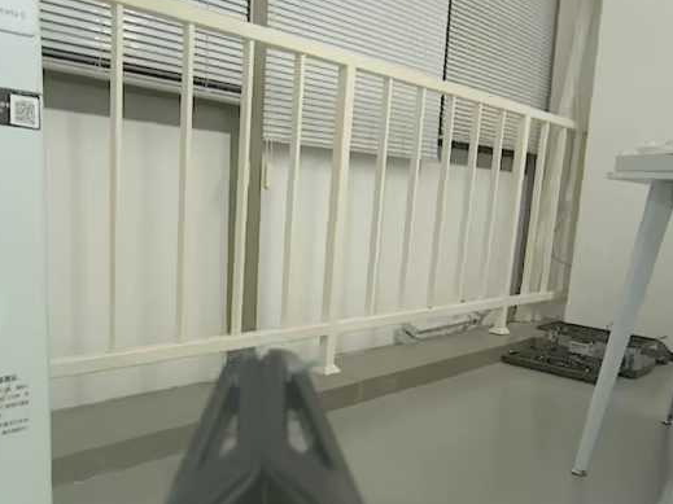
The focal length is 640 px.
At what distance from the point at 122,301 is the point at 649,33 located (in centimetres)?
232.7

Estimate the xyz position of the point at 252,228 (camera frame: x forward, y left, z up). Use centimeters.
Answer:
(165.2, 21.8, 5.7)

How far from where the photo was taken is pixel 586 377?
7.068 ft

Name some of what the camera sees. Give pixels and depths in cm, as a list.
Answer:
- cream railing [296,197]: 170.6 cm
- white table [664,176]: 118.4 cm

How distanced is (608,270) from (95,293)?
2080 millimetres

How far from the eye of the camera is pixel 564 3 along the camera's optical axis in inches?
106.04

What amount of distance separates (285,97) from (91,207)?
570 millimetres

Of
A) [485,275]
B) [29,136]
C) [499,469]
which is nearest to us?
[29,136]

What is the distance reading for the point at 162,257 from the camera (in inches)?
59.89

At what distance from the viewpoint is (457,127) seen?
85.31 inches

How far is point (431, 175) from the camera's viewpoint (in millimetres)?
2106

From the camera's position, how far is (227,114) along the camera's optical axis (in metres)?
1.568

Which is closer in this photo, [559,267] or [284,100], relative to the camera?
[284,100]

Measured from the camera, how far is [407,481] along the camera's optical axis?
136.9 cm

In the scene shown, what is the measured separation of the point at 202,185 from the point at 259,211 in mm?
174

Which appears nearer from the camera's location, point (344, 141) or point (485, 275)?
point (344, 141)

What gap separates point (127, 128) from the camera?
140.3cm

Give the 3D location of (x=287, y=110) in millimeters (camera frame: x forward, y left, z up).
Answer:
(1648, 127, 360)
